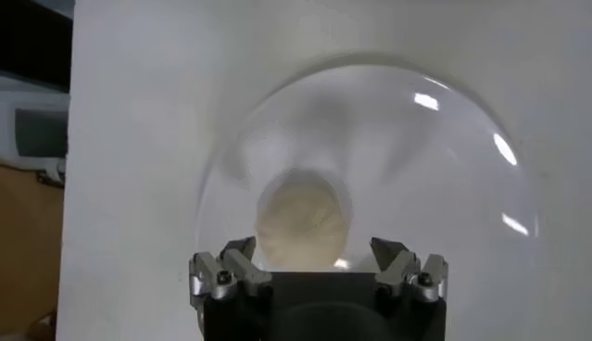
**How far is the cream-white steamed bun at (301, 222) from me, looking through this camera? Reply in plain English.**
The cream-white steamed bun at (301, 222) is at a depth of 279 mm.

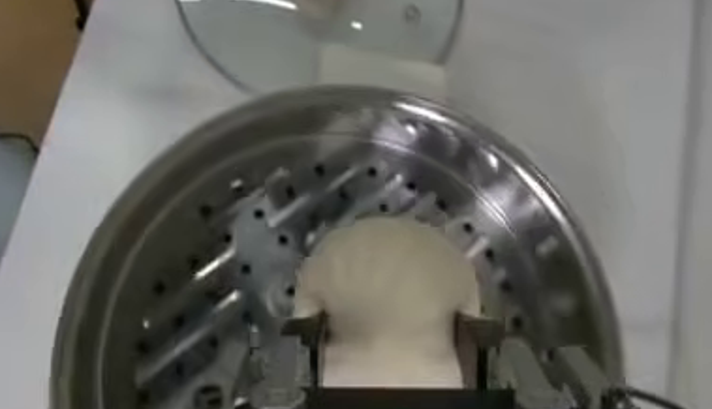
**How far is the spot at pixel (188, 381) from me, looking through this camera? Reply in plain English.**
The spot at pixel (188, 381) is at a depth of 366 mm.

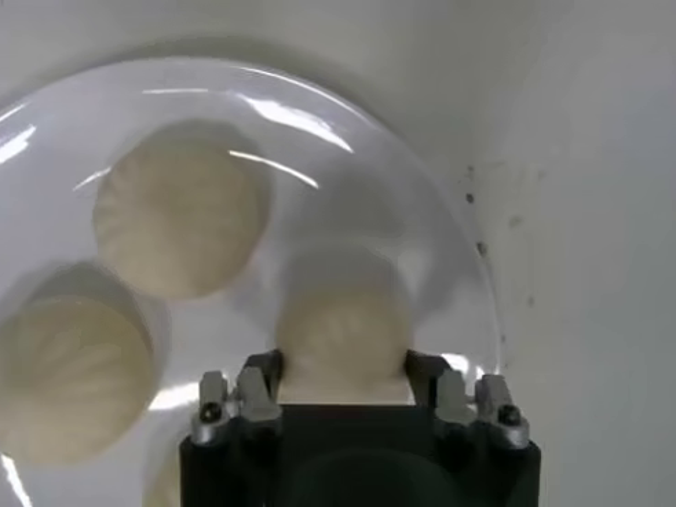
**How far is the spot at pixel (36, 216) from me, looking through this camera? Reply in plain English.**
The spot at pixel (36, 216) is at a depth of 220 mm.

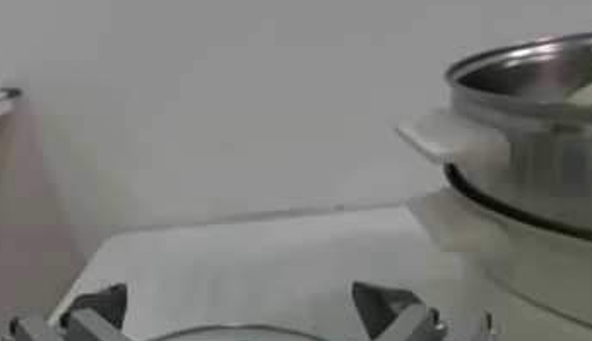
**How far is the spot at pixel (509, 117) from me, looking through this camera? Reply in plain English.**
The spot at pixel (509, 117) is at a depth of 342 mm.

